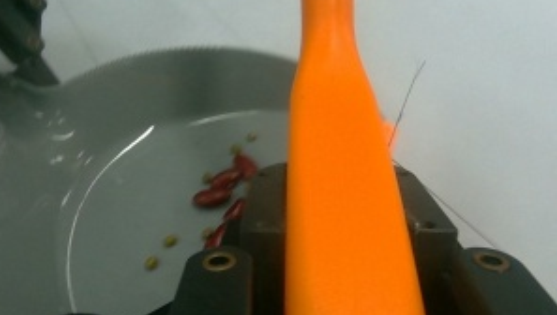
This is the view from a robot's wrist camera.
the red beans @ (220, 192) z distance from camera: 0.20 meters
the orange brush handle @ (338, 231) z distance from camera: 0.07 meters
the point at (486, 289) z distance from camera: 0.06 meters
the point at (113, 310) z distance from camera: 0.16 meters
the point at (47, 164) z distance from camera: 0.19 meters
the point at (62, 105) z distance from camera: 0.20 meters
